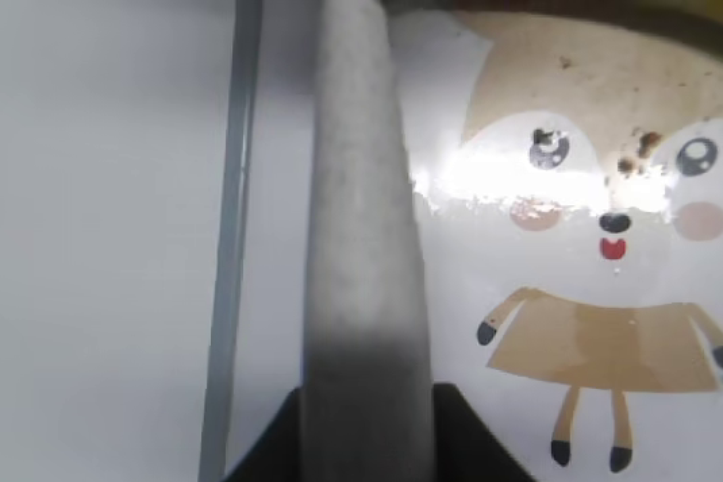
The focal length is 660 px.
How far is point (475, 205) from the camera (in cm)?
18.9
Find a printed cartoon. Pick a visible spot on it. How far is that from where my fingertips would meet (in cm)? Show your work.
Where the fingertips would meet: pixel (376, 437), depth ≈ 12.1 cm
Printed cartoon: pixel (603, 127), depth ≈ 18.2 cm
Ahead = object depth - fingertip depth = 18.2 - 12.1 = 6.1 cm
Right of the fingertips ≈ 6.2 cm
Down from the fingertips ≈ -7.2 cm
Total distance = √(ahead² + right² + down²) = √(6.1² + 6.2² + (-7.2)²) = 11.3 cm
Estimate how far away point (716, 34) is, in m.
0.176
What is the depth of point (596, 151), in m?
0.183
